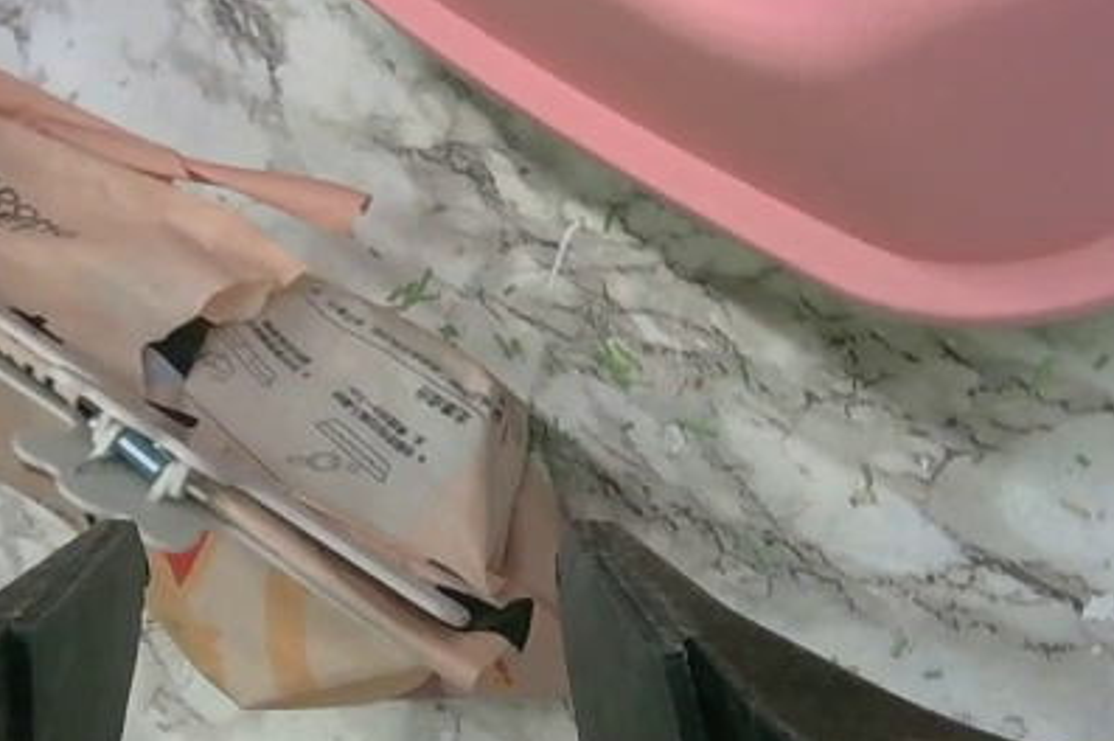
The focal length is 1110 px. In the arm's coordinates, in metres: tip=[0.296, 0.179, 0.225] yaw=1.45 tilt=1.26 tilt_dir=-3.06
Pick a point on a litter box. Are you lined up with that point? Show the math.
Litter box: pixel (916, 1)
Going straight down, the gripper lands at: (750, 658)
Error right in the picture: about 0.078 m
Error up in the picture: about 0.089 m
Picture right, in the arm's axes = (cos(yaw), sin(yaw)) = (cos(1.45), sin(1.45)) = (0.121, 0.993)
Picture up, in the arm's axes = (-sin(yaw), cos(yaw)) = (-0.993, 0.121)
Move = error right * picture right + error up * picture up = 0.078 * (0.121, 0.993) + 0.089 * (-0.993, 0.121) = (-0.079, 0.088) m
New position = tip + move = (0.296, 0.179) + (-0.079, 0.088) = (0.217, 0.267) m
Distance to move = sqrt((-0.079)^2 + 0.088^2) = 0.118 m
Lined up (within 0.02 m)? 0.118 >= 0.02, so no
